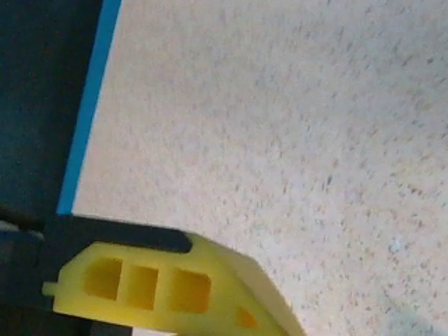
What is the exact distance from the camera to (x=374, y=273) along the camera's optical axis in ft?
1.048

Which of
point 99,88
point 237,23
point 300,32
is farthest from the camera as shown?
point 99,88

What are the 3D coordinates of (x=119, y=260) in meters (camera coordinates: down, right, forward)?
(0.023, -0.026, 0.135)

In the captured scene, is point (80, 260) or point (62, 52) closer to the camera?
point (80, 260)

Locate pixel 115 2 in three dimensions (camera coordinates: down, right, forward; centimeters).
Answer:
(-20.1, -13.3, 67.7)

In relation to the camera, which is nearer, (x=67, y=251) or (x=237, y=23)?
(x=67, y=251)

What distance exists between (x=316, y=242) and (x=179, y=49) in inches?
9.97

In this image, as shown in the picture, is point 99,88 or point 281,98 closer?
point 281,98

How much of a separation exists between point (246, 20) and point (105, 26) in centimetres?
30.1

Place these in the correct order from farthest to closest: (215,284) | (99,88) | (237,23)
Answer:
1. (99,88)
2. (237,23)
3. (215,284)

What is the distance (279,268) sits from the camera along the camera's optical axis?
382 millimetres

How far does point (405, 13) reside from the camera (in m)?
0.327

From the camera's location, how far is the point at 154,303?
134 mm

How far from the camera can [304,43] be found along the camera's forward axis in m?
0.392

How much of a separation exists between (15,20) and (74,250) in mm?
601

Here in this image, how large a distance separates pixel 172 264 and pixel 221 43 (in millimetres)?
364

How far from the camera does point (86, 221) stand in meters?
0.139

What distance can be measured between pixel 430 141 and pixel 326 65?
0.321 feet

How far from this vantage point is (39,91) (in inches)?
27.77

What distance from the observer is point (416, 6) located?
1.057ft

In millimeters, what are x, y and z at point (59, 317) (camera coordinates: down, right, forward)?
(46, -51, 161)

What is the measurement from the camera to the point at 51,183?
0.757 m

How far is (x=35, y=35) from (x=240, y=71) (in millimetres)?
352
